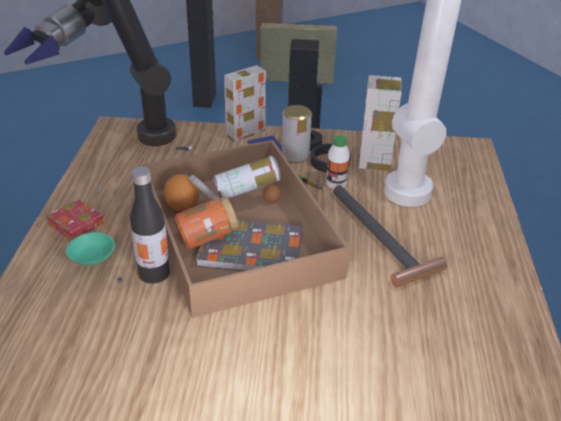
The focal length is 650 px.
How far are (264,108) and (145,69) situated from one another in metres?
0.310

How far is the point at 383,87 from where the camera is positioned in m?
1.410

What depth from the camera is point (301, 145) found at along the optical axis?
1.511 m

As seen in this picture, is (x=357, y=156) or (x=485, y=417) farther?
(x=357, y=156)

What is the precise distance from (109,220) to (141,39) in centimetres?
41.2

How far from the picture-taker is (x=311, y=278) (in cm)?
119.3

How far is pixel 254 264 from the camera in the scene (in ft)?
4.017

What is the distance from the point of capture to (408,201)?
55.08 inches

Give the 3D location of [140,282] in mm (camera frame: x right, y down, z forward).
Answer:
(-261, 135, 1207)

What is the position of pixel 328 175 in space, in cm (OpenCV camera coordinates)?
(10.7, -7.7, 145.3)

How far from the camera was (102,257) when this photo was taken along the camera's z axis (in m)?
1.255

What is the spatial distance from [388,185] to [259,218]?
0.293 m

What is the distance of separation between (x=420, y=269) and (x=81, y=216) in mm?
682

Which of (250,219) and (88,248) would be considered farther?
(250,219)

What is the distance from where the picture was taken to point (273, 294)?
3.875 feet

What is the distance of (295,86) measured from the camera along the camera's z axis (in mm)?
2624

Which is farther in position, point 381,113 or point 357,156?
point 357,156

